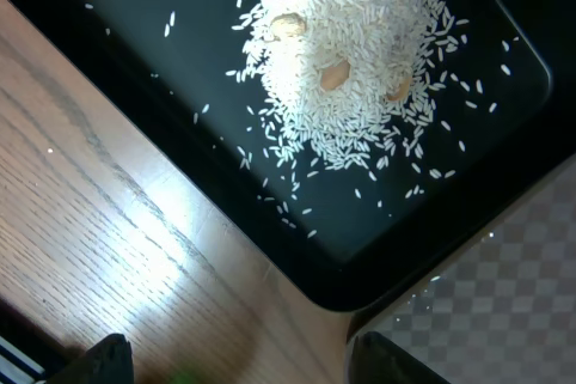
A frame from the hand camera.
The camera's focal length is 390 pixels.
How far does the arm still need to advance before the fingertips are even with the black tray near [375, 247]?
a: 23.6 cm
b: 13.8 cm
b

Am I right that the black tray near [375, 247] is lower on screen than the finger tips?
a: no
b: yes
a

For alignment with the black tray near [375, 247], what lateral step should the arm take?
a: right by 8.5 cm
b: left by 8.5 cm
a

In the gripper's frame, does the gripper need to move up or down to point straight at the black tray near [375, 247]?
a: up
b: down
b

